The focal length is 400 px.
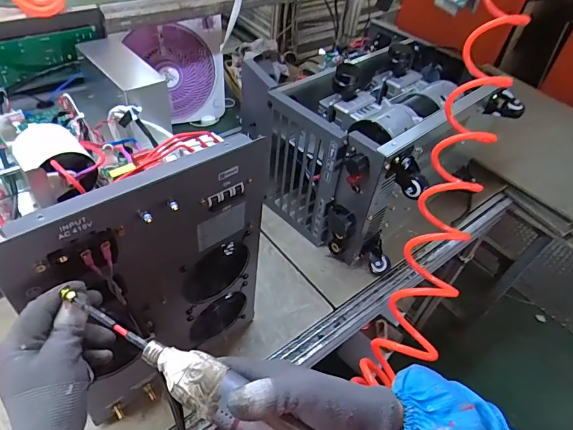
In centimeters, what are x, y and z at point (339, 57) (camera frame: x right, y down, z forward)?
(14.2, -41.9, 105.1)

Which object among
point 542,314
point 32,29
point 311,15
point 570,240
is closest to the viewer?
point 32,29

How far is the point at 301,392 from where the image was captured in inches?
11.46

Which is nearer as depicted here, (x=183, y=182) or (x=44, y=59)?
(x=183, y=182)

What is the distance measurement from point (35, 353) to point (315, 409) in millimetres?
233

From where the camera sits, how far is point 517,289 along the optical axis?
2042 millimetres

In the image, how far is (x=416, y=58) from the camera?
3.830 feet

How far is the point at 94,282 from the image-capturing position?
0.409 meters

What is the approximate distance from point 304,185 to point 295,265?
18.3 centimetres

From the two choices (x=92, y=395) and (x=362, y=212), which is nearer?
(x=92, y=395)

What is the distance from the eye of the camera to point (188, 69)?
1.165m

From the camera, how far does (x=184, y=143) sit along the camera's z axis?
48.1 centimetres

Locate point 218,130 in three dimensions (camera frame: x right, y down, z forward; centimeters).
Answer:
(-22.3, -27.8, 129.9)

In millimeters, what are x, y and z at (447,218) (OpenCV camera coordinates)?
(494, 12, 1212)

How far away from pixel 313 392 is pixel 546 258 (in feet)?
8.226

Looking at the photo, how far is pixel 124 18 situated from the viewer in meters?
0.859

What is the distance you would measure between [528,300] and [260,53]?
1790 mm

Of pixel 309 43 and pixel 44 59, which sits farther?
pixel 309 43

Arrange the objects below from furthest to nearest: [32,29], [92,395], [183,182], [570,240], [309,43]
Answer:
1. [309,43]
2. [570,240]
3. [32,29]
4. [92,395]
5. [183,182]

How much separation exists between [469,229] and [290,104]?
0.762m

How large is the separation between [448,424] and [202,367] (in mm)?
206

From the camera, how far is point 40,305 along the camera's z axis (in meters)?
0.348

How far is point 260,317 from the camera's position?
0.801 meters
